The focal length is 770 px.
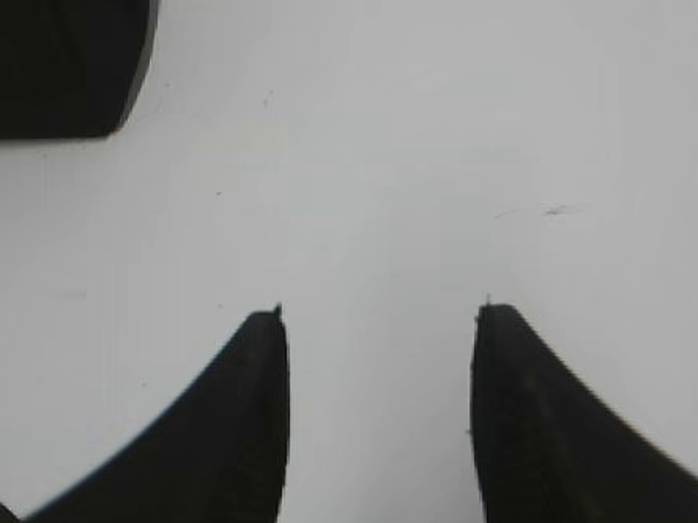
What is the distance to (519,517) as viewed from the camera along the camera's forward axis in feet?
0.310

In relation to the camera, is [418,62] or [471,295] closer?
[471,295]

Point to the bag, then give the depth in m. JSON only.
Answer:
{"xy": [13, 3], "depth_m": 0.363}

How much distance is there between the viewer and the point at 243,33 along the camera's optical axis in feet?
1.586

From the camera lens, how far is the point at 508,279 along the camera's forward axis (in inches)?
15.77

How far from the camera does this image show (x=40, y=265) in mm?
406

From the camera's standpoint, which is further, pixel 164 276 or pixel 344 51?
pixel 344 51

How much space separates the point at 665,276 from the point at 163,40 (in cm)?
32.7

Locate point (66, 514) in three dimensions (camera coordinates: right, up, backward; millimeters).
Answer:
(-25, -22, -71)

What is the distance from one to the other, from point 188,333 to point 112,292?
0.046m

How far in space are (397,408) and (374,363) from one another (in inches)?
0.99

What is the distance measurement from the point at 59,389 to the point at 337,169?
0.180 metres

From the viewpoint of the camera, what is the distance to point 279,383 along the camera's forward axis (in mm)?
108

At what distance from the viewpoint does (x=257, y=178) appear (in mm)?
431

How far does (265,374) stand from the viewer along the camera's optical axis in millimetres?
98

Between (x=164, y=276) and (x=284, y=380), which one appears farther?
(x=164, y=276)

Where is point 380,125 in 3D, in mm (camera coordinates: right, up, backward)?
(18, 80, -449)

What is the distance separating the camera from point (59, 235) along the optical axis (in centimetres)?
41.5
